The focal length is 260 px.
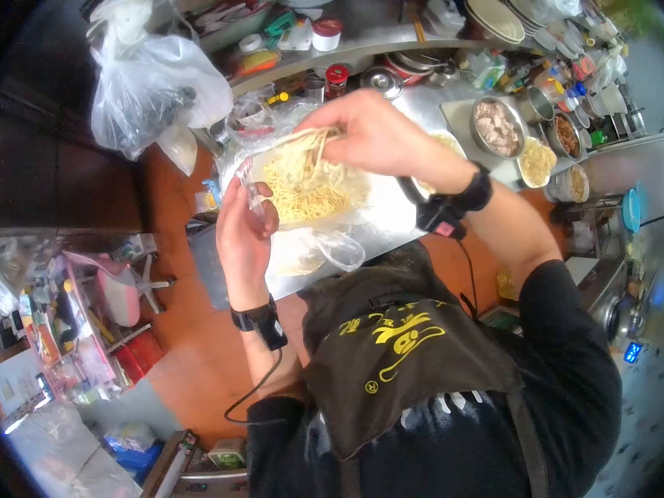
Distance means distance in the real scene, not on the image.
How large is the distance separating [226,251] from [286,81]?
1.847 feet

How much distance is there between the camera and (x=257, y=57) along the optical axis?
40.9 centimetres

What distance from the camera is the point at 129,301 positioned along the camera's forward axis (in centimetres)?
106.9

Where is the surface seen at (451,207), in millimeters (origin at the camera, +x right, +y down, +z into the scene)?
(121, -43, 238)

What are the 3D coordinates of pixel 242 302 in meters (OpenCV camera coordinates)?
(-0.122, 0.071, 0.324)

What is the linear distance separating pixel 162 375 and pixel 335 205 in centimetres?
181.2

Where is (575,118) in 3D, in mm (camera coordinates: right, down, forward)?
(1213, -680, 699)

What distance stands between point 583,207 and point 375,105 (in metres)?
2.326

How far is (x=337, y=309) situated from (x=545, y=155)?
0.931 m

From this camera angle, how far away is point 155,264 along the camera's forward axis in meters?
1.455

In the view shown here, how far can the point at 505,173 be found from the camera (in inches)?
31.04

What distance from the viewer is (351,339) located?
1.128ft

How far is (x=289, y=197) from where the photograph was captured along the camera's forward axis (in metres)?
0.608

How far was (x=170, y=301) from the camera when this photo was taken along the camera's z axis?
1.484 m

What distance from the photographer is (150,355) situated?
1.404m

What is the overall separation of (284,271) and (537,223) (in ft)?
1.964

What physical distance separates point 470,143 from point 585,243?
6.258 feet

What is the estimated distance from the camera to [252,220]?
1.118ft
